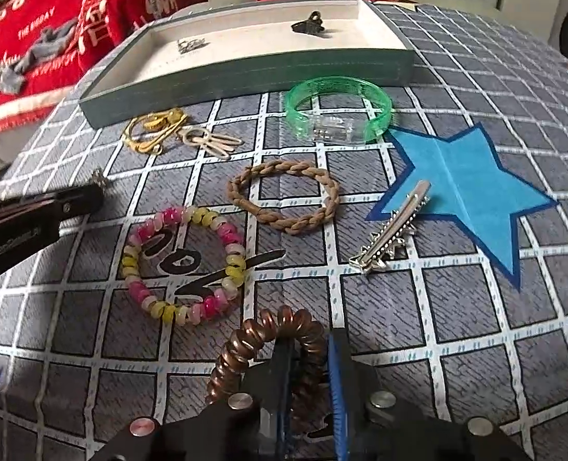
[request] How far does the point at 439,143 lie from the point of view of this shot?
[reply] 19.2 cm.
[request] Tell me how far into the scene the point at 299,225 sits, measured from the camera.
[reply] 15.4 cm, roughly.
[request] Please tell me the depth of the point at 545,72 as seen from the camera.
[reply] It's about 28.0 cm away.
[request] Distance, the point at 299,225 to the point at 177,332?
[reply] Close to 7.6 cm.
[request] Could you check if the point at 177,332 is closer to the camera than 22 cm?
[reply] Yes.
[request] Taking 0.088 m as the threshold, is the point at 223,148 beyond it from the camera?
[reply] Yes.
